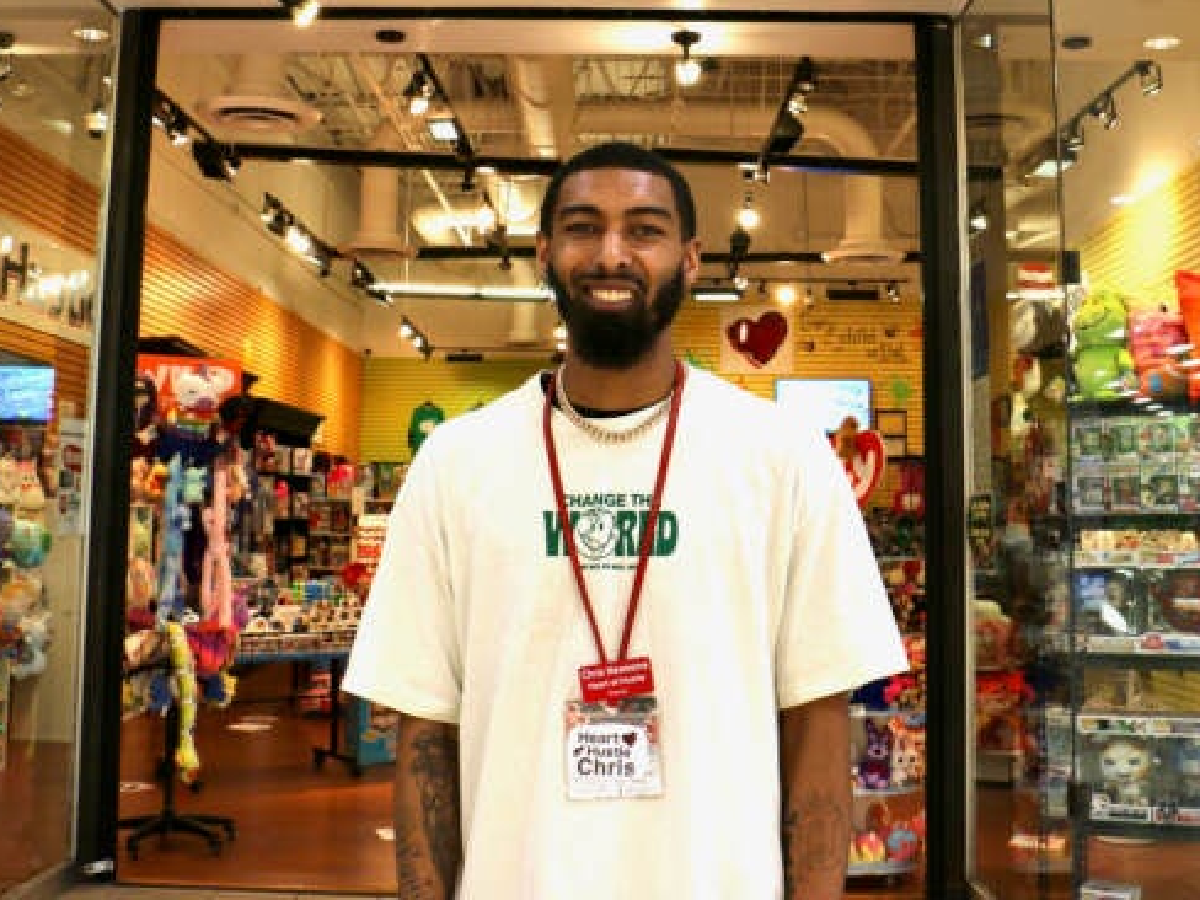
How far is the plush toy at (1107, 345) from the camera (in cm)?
510.2
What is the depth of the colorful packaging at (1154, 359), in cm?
509.4
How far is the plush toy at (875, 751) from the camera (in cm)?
595.7
